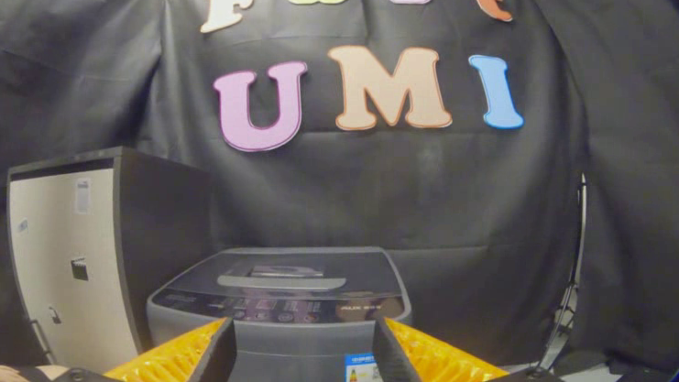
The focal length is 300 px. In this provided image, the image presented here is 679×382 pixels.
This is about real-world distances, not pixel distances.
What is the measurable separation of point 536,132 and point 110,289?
3.724 ft

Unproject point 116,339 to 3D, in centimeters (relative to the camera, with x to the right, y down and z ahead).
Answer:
(-32.4, 25.0, 29.8)

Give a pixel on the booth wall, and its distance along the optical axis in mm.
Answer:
[453, 193], 786 mm

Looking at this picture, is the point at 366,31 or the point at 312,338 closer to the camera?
the point at 312,338

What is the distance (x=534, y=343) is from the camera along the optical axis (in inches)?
30.92

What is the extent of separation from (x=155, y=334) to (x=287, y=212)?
0.538 metres

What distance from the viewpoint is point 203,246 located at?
22.68 inches

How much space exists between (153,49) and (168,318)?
1.001 m

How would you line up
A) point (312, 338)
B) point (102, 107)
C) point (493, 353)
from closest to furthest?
point (312, 338), point (102, 107), point (493, 353)

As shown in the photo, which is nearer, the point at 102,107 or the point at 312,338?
the point at 312,338

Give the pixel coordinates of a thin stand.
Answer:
(565, 303)

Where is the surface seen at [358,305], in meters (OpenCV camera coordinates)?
(0.028, 0.173, 0.371)

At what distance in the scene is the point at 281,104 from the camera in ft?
2.632

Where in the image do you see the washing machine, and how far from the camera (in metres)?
[292,376], 0.308 metres

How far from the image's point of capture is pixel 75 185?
0.310 meters

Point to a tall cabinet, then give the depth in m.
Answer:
(72,266), 0.304 m

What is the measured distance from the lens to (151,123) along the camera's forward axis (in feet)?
2.664

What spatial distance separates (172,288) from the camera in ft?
1.280

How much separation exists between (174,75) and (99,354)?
933 mm

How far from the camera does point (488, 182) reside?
2.587 ft

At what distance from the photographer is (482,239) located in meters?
0.779
